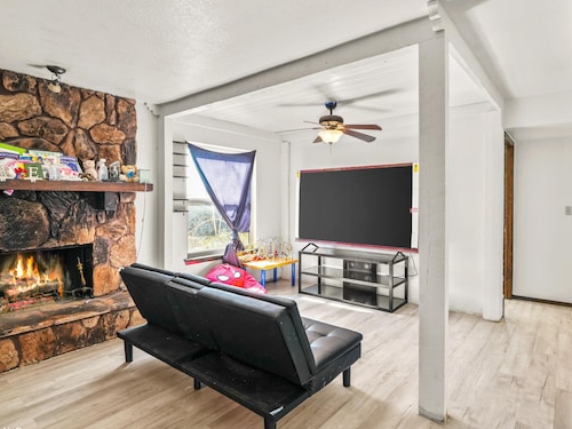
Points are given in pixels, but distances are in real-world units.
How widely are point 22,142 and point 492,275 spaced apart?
4.91 meters

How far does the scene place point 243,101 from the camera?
3485 millimetres

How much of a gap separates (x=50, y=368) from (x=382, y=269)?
381cm

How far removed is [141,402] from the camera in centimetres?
251

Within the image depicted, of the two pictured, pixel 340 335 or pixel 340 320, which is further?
pixel 340 320

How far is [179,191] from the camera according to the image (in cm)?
480

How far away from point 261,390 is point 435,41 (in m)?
2.31

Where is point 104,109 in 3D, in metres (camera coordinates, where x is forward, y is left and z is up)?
(3.93, 1.91, 1.12)

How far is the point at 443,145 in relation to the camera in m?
2.11

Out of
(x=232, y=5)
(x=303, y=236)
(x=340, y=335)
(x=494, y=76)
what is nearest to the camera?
(x=232, y=5)

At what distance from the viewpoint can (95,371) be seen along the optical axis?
298 cm

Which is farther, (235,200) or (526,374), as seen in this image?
(235,200)

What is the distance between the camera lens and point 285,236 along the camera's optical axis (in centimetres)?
614

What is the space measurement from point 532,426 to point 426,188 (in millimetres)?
1587

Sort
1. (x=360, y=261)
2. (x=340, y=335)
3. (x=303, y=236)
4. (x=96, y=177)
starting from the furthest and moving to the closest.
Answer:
(x=303, y=236) > (x=360, y=261) > (x=96, y=177) > (x=340, y=335)

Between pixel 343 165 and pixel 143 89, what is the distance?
115 inches

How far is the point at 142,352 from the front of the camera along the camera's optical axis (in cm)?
330

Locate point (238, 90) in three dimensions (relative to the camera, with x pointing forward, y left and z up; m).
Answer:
(3.34, 0.43, 1.14)

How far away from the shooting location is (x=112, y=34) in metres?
2.51

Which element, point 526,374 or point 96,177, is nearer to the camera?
point 526,374

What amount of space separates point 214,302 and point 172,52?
1.89 meters

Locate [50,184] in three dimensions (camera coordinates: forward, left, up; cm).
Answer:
(325, 203, 26)

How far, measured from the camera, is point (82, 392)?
2658 mm
